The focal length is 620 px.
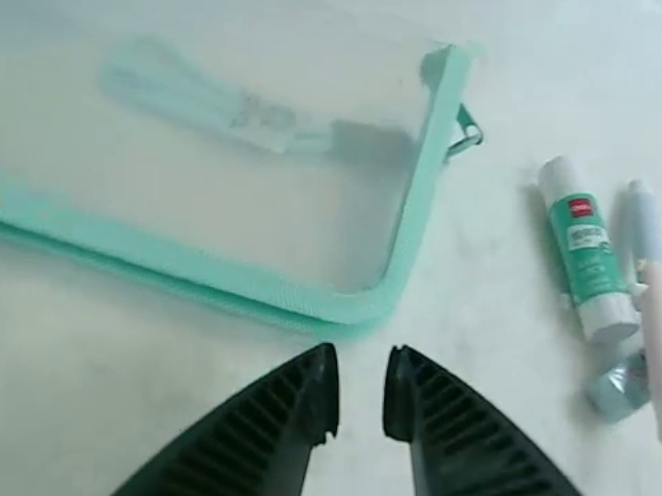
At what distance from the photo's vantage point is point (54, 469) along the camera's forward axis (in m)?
0.179

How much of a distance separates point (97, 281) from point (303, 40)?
163mm

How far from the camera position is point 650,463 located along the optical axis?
0.219 metres

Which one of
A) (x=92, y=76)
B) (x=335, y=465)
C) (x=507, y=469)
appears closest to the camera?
(x=507, y=469)

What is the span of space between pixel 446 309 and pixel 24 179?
0.162 m

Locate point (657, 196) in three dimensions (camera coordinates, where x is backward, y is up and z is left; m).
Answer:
(-0.305, 0.026, -0.164)

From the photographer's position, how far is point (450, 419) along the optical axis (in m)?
0.108

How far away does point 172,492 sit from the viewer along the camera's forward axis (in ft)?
0.299

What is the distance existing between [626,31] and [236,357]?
1.077 feet

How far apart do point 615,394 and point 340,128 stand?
160 mm

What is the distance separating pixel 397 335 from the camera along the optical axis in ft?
0.746

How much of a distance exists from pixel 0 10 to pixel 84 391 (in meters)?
0.180

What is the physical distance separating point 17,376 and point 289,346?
0.083 m

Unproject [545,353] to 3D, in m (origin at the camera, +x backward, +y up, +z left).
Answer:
(-0.237, -0.041, -0.084)

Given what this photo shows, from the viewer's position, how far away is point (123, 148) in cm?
25.1

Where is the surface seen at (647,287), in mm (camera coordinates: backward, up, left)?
(-248, -16, -130)

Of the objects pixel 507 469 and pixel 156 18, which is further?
pixel 156 18

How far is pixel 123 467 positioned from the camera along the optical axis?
183mm

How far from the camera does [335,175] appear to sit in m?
0.267

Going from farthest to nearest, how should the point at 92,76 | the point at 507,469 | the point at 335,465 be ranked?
the point at 92,76 → the point at 335,465 → the point at 507,469

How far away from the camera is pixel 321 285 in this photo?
233 millimetres

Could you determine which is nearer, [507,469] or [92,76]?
[507,469]

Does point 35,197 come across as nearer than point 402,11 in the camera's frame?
Yes
